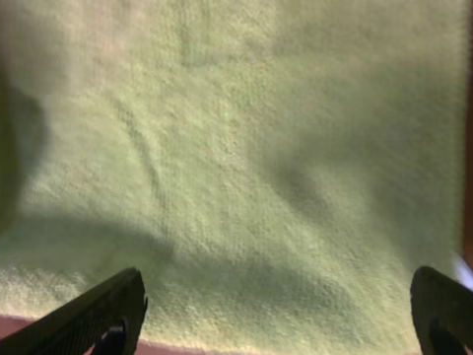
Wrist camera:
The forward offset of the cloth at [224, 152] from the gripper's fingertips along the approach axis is 68 mm.
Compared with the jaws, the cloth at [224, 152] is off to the left.
